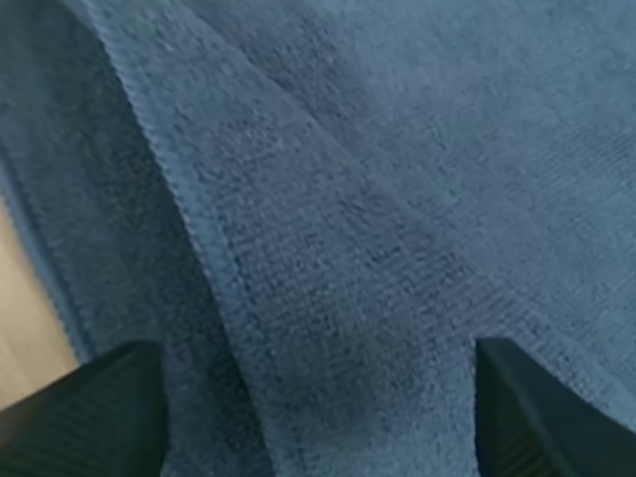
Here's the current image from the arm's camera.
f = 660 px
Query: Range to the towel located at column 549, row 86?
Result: Approx. 0.209m.
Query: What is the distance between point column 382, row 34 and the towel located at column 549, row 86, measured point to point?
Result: Approx. 0.061m.
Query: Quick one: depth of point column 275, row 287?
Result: Approx. 0.118m.
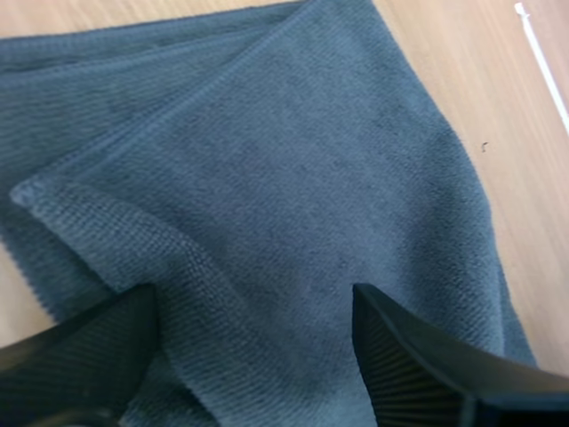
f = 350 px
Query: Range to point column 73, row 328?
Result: Approx. 0.077m.
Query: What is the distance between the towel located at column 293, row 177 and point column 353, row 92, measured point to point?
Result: Approx. 0.063m.
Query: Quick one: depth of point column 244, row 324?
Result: Approx. 0.123m.
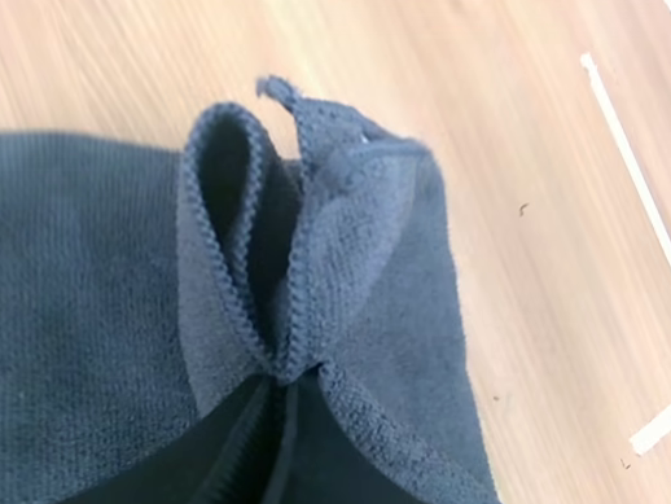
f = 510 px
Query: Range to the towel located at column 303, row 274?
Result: Approx. 0.121m.
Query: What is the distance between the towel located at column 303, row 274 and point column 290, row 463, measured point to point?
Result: Approx. 0.053m.
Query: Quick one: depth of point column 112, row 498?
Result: Approx. 0.060m.
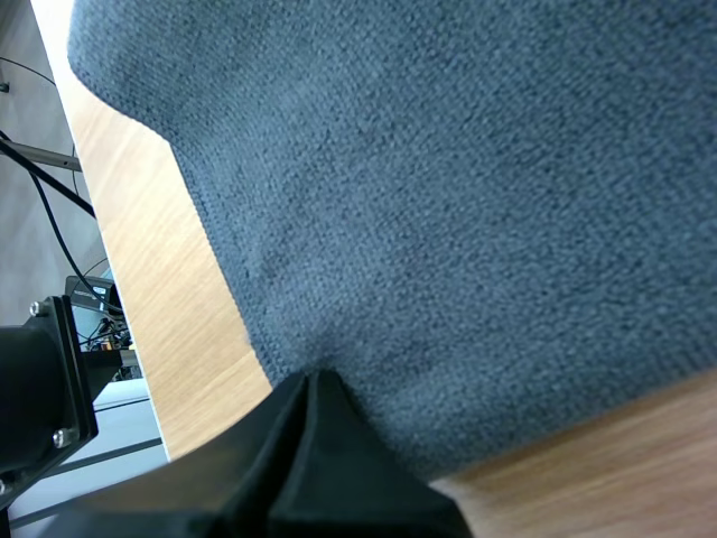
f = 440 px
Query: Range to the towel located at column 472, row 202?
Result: Approx. 0.091m.
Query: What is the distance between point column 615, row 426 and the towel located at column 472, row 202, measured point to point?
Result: Approx. 0.053m.
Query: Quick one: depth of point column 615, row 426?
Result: Approx. 0.084m.
